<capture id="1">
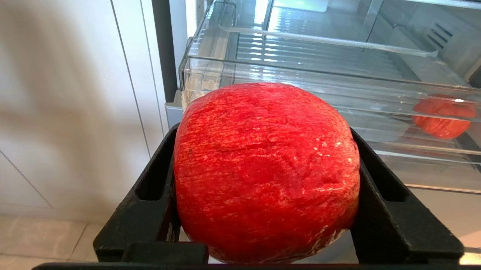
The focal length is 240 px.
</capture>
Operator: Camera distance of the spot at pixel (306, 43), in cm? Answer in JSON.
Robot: {"estimate_cm": 55.7}
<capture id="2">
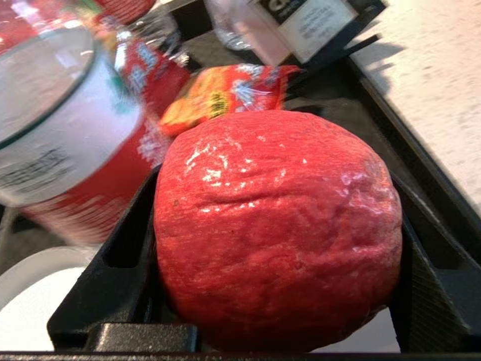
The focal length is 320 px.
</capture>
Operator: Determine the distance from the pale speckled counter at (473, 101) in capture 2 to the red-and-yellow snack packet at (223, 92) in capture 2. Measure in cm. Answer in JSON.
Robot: {"estimate_cm": 15.7}
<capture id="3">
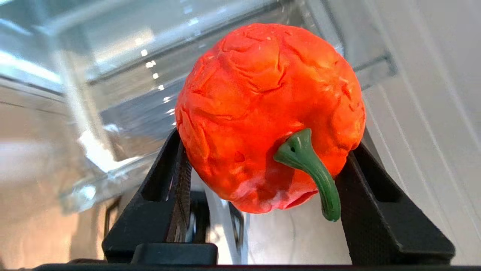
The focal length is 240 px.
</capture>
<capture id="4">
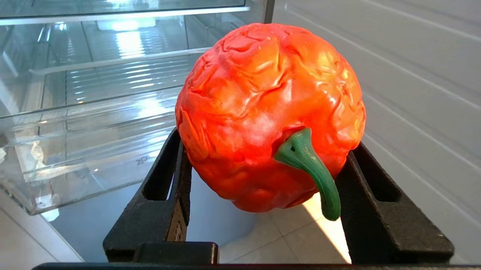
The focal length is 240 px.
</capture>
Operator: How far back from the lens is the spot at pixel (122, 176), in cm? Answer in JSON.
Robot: {"estimate_cm": 38.9}
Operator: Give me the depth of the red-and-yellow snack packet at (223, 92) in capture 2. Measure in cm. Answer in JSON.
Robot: {"estimate_cm": 20.1}
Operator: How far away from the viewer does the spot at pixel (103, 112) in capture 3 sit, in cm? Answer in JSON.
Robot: {"estimate_cm": 44.2}
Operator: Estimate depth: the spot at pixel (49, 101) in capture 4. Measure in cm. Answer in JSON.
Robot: {"estimate_cm": 46.7}
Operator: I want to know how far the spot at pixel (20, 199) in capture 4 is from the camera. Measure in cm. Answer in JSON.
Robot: {"estimate_cm": 30.5}
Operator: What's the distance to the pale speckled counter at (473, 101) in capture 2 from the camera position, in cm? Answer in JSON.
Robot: {"estimate_cm": 19.8}
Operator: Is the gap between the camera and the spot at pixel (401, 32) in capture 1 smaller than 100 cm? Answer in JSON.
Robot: {"estimate": true}
